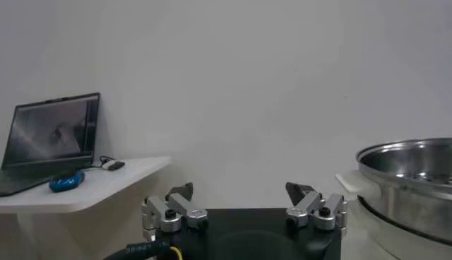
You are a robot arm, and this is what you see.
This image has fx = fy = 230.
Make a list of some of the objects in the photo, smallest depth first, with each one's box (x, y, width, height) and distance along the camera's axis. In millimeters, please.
1. stainless steel pot: [357, 138, 95, 107], 443 mm
2. blue computer mouse: [49, 170, 36, 22], 460 mm
3. black laptop: [0, 93, 100, 103], 771 mm

